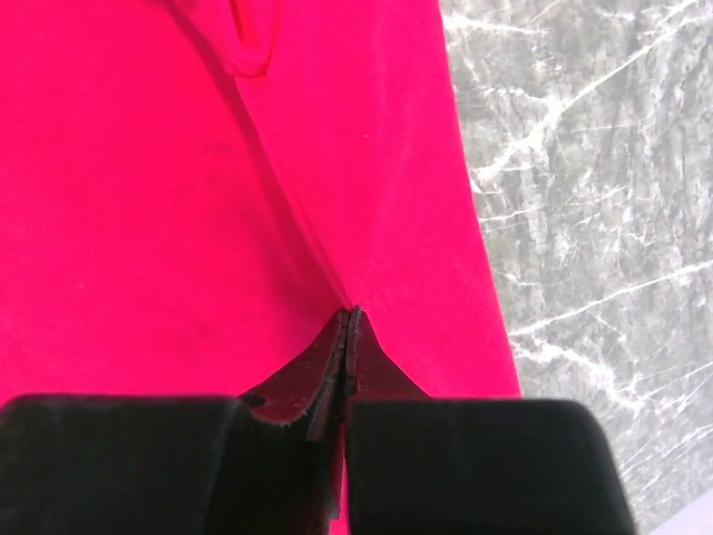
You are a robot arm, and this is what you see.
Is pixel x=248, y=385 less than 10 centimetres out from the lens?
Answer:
no
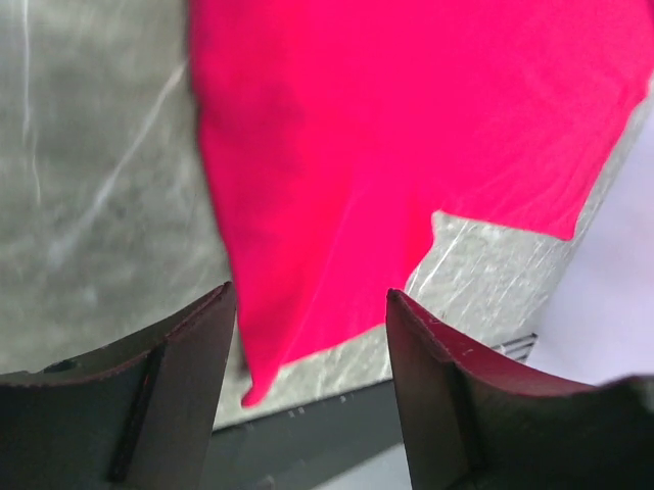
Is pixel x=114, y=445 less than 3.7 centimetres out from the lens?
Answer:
no
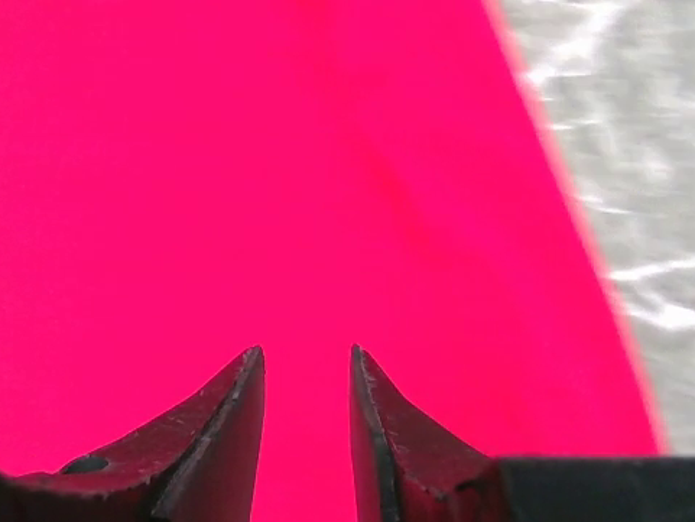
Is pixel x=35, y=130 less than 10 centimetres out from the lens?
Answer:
no
